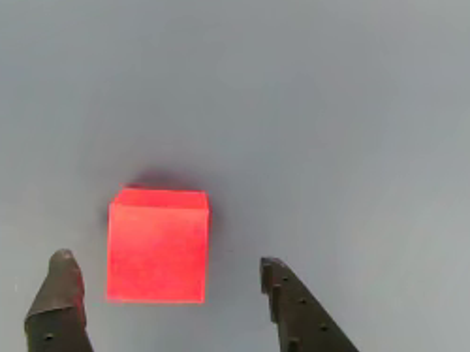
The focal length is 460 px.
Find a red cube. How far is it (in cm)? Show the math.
Pixel: (158, 247)
Opposite edges: (108, 243), (208, 248)
Size in the image = √((208 - 108)² + (248 - 243)²) = 100 px
Actual size ≈ 3.1 cm
Depth = focal length × actual size / size in the image = 460 × 3.1 / 100 = 14.3 cm
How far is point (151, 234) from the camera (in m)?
0.146
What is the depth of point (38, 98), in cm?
17.0
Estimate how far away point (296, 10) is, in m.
0.172
